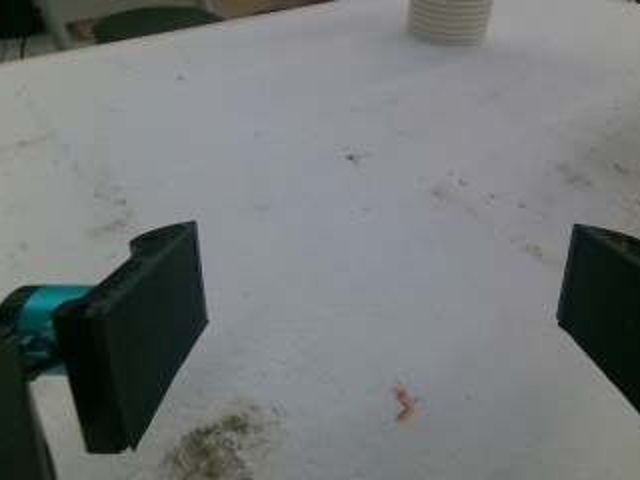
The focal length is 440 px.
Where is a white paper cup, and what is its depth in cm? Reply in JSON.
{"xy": [447, 23], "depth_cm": 36.3}
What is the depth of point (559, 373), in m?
0.141
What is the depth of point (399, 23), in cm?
42.8
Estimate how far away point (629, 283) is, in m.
0.082
